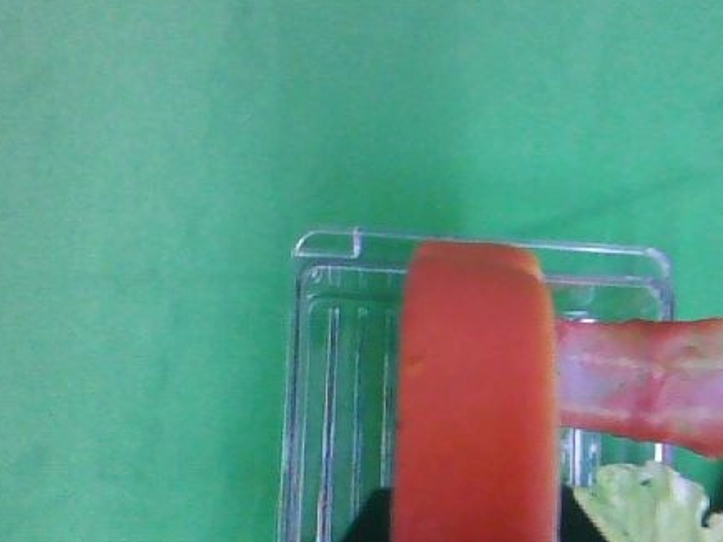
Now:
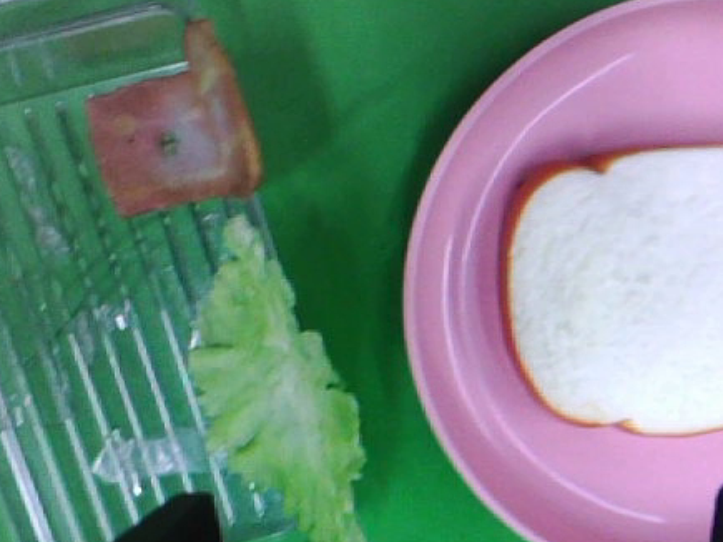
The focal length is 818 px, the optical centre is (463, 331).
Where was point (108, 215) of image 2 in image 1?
hidden
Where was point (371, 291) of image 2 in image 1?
hidden
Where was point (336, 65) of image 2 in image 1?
hidden
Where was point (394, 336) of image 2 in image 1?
out of view
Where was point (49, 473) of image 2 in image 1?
out of view
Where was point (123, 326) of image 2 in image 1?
hidden
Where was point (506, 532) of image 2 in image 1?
out of view
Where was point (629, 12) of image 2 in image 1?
out of view
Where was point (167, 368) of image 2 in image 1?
out of view
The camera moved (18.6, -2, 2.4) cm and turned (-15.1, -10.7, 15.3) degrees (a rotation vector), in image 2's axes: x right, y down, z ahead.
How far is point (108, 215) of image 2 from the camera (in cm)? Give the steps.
Match in image 1: hidden, so can't triangulate
Depth ~ 28.7 cm
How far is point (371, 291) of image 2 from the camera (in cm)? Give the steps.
Match in image 1: hidden, so can't triangulate
Depth ~ 29.7 cm
